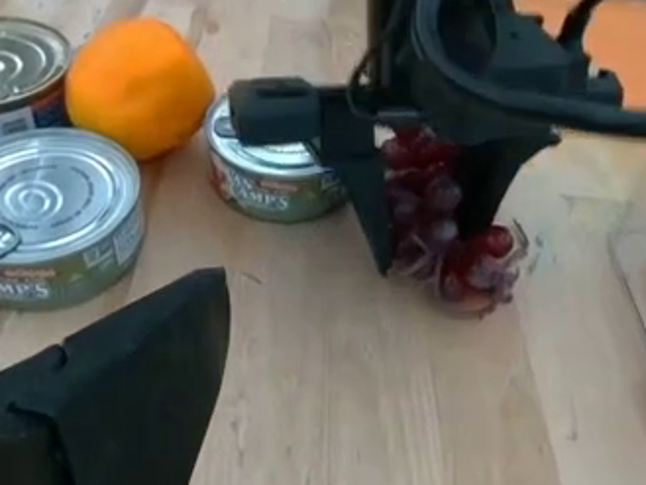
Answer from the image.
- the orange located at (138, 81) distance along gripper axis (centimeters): 21.7
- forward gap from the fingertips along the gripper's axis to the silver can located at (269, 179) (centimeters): 19.8
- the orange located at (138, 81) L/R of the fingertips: left
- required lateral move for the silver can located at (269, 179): left
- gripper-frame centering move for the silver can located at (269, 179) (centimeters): 6.6 left / 5.4 down
